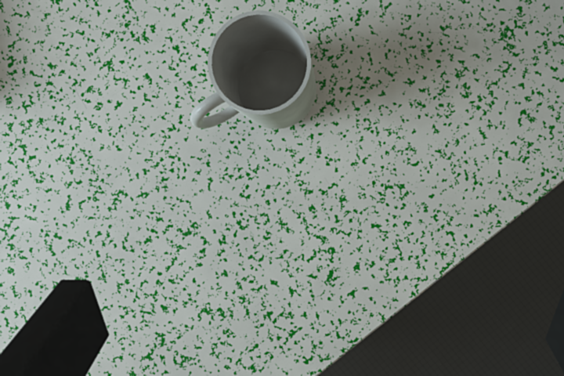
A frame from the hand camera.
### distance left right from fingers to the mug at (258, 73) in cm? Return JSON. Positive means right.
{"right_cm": -7.0}

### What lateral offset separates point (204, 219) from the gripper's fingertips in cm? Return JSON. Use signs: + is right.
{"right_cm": -12.3}

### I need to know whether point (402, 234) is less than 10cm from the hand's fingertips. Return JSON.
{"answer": false}

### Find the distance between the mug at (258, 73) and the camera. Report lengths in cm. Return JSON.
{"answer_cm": 40.7}

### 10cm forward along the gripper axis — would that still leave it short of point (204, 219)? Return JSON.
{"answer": true}

